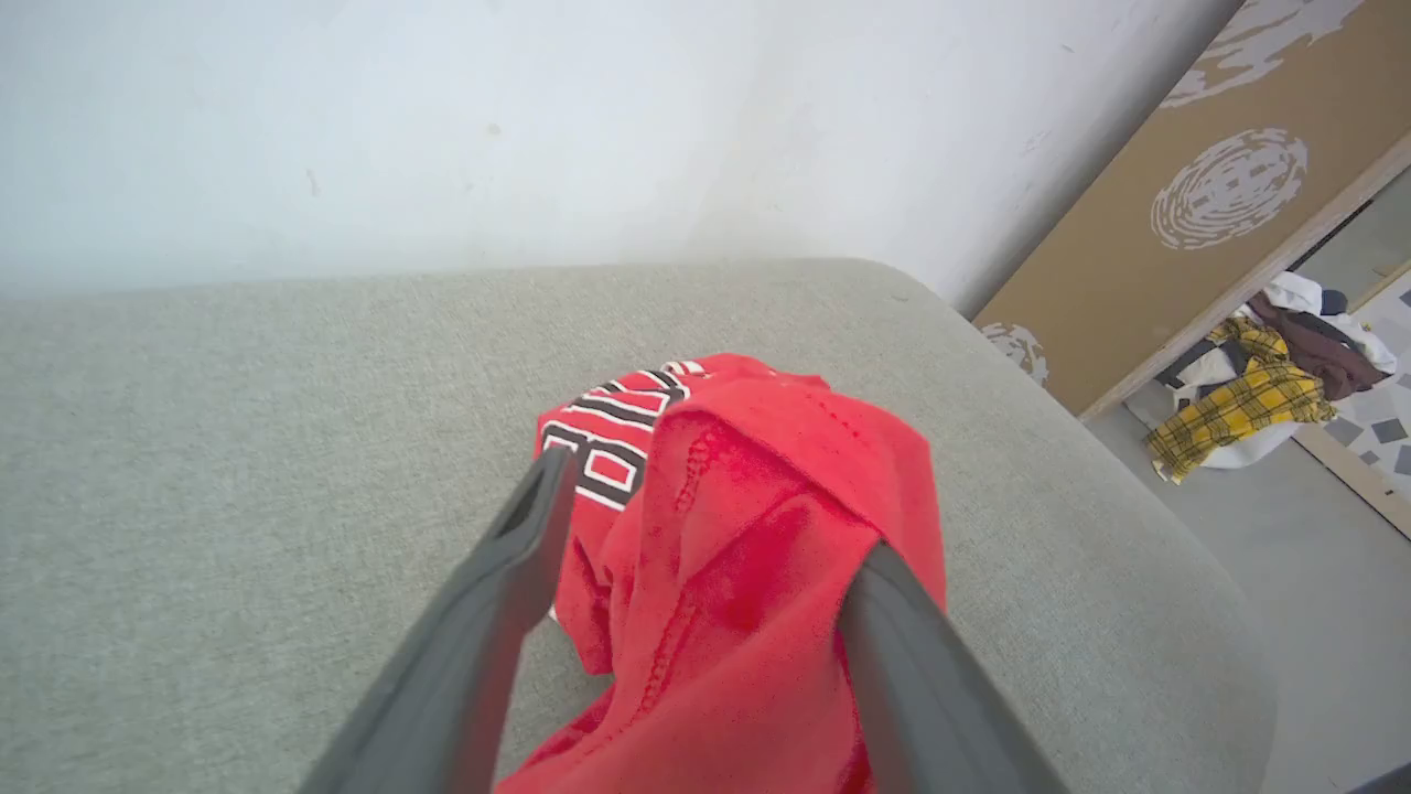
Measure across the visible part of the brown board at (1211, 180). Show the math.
True size ≈ 26.1 cm
Edge pixels: (1144, 123), (1295, 252)
Size in pixels = √((1295 - 1144)² + (252 - 123)²) = 199 px
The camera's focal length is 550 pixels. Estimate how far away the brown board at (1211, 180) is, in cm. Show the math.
Depth = focal length × true size / size in pixels = 550 × 26.1 / 199 = 72.1 cm
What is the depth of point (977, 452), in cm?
38.6
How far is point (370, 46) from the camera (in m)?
0.332
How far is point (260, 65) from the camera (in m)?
0.312
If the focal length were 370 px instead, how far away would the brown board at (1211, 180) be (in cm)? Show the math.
Depth = focal length × true size / size in pixels = 370 × 26.1 / 199 = 48.5 cm
